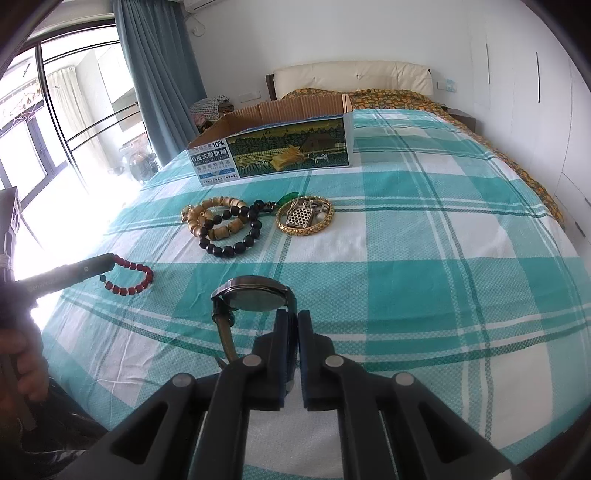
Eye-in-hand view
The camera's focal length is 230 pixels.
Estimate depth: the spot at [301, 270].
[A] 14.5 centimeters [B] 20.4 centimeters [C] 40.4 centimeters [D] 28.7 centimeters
B
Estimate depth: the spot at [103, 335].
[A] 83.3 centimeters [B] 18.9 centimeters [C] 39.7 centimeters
B
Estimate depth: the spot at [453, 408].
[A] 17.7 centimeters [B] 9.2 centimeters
B
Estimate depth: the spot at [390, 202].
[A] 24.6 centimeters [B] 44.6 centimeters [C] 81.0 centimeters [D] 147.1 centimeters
A
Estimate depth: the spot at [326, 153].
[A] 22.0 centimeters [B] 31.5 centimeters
B
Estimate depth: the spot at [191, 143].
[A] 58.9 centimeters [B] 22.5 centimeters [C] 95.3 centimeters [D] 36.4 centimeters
D
